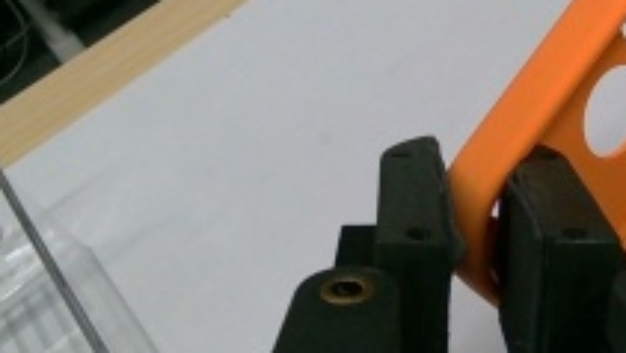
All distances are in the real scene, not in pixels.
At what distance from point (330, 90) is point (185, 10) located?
7.22 inches

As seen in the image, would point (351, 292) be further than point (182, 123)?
No

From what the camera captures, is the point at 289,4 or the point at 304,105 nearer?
the point at 304,105

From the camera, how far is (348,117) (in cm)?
34.5

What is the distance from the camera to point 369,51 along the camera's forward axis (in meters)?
0.372

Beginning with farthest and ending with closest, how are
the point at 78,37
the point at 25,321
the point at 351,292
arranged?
the point at 78,37 > the point at 25,321 > the point at 351,292

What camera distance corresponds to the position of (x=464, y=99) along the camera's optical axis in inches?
12.83

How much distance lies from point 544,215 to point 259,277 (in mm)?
230

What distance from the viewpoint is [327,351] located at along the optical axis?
65 millimetres

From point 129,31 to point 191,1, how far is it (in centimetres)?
5.0

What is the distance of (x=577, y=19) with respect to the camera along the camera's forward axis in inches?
3.98

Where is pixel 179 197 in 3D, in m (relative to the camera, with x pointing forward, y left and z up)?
(0.348, 0.067, -0.011)

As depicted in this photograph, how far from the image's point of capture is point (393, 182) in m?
0.097

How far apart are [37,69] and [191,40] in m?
1.361

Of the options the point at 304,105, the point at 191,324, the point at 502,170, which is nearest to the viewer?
the point at 502,170

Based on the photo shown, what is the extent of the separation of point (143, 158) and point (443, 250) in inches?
12.46

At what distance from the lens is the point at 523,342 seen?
83 mm

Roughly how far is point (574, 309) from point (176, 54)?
1.260ft

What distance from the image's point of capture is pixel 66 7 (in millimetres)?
1839

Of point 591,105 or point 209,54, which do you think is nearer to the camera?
point 591,105

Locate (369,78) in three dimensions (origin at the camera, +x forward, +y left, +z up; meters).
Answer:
(0.359, -0.032, 0.054)

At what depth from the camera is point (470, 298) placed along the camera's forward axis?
25.7cm

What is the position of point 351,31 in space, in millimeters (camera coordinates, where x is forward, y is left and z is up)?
(390, -24, 87)
